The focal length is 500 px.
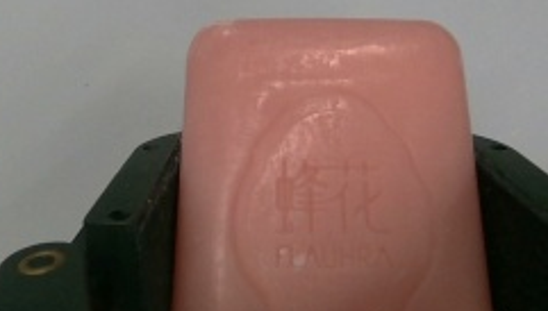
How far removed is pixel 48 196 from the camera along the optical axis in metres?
0.150

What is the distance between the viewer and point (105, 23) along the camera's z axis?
0.172 meters

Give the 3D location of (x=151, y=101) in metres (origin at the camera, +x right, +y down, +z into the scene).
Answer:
(-0.041, -0.018, 0.162)

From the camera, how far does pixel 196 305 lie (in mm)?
76

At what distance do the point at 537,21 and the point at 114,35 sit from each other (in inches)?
5.88

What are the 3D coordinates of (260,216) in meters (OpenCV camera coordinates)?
(-0.002, 0.009, 0.077)

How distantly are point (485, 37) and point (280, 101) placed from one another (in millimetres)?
122

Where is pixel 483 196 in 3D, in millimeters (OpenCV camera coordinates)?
(36, 7, 85)

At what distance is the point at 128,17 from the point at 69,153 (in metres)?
0.053

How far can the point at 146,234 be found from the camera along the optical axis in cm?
7.1

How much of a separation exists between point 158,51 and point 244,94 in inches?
3.88

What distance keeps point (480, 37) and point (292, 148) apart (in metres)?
0.124

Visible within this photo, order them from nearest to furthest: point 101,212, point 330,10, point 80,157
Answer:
point 101,212 → point 80,157 → point 330,10

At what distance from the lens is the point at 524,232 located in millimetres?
74

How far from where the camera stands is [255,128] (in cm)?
7.9

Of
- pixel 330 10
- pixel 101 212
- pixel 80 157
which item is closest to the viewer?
pixel 101 212

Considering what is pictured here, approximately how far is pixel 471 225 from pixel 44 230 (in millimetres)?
121

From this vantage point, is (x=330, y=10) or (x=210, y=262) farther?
(x=330, y=10)

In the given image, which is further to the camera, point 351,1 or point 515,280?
point 351,1

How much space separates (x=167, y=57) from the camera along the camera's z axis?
0.549 ft

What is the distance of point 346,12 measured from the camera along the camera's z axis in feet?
0.573

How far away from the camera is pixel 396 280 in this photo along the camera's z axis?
76mm
